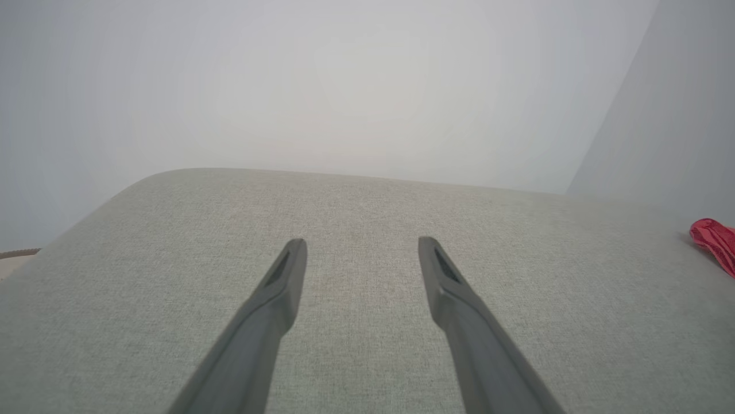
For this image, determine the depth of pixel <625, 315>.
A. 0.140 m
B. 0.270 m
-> B
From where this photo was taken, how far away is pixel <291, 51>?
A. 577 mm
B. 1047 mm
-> A
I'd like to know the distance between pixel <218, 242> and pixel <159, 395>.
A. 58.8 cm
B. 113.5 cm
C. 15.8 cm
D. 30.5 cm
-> C
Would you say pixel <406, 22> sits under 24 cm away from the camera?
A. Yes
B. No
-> B
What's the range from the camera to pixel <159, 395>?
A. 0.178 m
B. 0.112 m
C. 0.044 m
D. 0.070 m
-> A
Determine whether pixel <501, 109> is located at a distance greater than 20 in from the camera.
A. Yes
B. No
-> A
